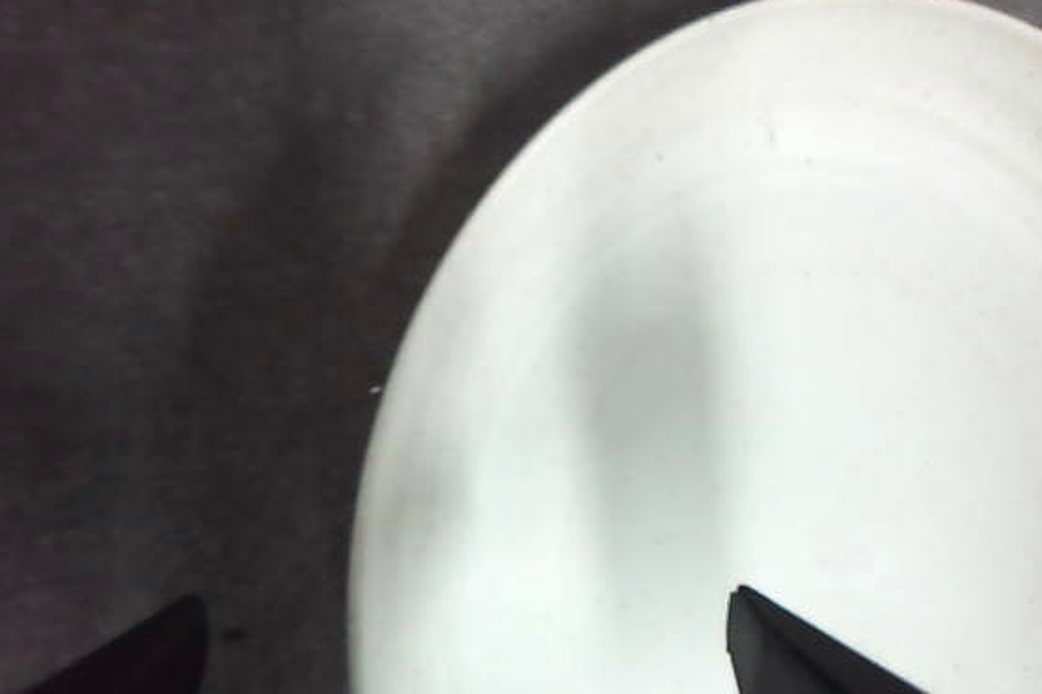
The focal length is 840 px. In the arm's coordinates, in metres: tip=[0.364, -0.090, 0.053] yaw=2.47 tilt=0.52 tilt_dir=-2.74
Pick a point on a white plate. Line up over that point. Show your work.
White plate: at (731, 340)
Where the gripper would land: (446, 598)
Offset right in the picture ≈ 0.059 m
Offset up in the picture ≈ 0.047 m
Picture right, in the arm's axes = (cos(yaw), sin(yaw)) = (cos(2.47), sin(2.47)) = (-0.783, 0.622)
Picture up, in the arm's axes = (-sin(yaw), cos(yaw)) = (-0.622, -0.783)
Move = offset right × picture right + offset up × picture up = 0.059 × (-0.783, 0.622) + 0.047 × (-0.622, -0.783) = (-0.075, 0.000) m
Target = tip + move = (0.364, -0.090) + (-0.075, 0.000) = (0.289, -0.090) m
Length of the move = √((-0.075)² + 0.000²) = 0.075 m
Already lined up (within 0.02 m)? 0.075 ≥ 0.02, so no
